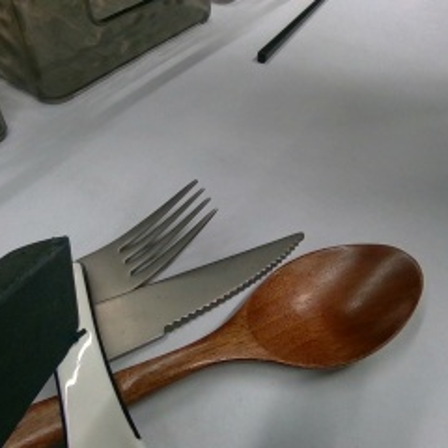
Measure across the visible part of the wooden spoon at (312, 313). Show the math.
Actual span ≈ 10.7 cm
Edges: (117, 379), (423, 277)
Span in pixels = √((423 − 117)² + (379 − 277)²) = 323 px
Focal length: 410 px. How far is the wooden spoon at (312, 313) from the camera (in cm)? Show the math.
Depth = focal length × actual span / span in pixels = 410 × 10.7 / 323 = 13.6 cm
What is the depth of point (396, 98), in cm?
25.5
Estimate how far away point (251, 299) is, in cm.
13.8
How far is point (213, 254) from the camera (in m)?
0.161
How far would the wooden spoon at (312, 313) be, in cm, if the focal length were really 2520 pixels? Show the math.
Depth = focal length × actual span / span in pixels = 2520 × 10.7 / 323 = 83.5 cm
